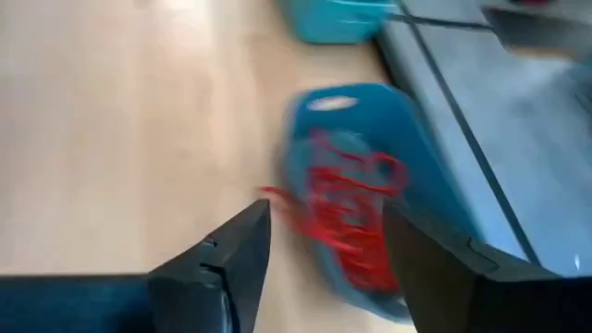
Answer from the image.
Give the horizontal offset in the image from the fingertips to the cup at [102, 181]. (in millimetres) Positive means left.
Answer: not found
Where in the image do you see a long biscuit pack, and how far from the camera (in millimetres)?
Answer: no long biscuit pack in view
Is the slate blue basket at [371, 185] still farther away than 300 millimetres along the line the tool tip is pointing?
Answer: no
